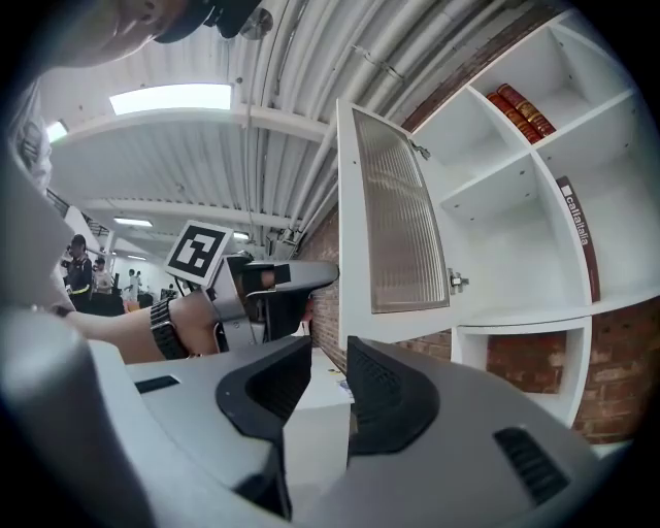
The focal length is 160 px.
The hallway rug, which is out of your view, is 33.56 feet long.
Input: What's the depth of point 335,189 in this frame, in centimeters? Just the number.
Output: 161
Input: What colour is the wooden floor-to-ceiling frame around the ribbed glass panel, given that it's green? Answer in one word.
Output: White
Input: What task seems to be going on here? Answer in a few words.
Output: Opening or closing a cabinet door
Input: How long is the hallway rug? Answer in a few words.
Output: 33.56 feet long
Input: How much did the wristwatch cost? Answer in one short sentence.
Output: I can't tell the watch's price from the photo.
